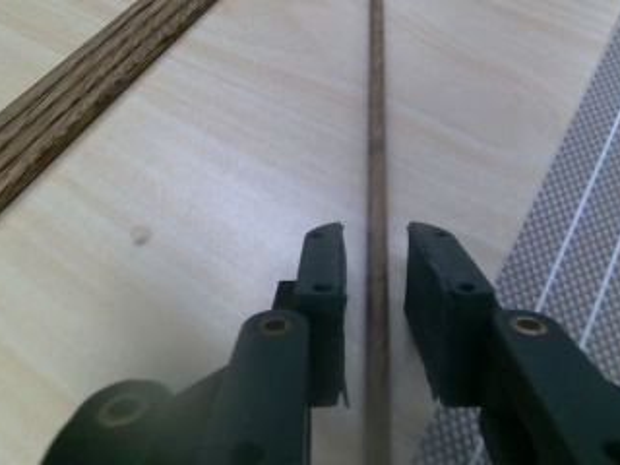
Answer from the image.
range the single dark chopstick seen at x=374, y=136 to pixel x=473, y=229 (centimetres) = 4.2
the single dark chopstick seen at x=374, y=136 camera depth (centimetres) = 13.2
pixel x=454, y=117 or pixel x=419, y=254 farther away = pixel x=454, y=117
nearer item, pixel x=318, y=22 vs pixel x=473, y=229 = pixel x=473, y=229
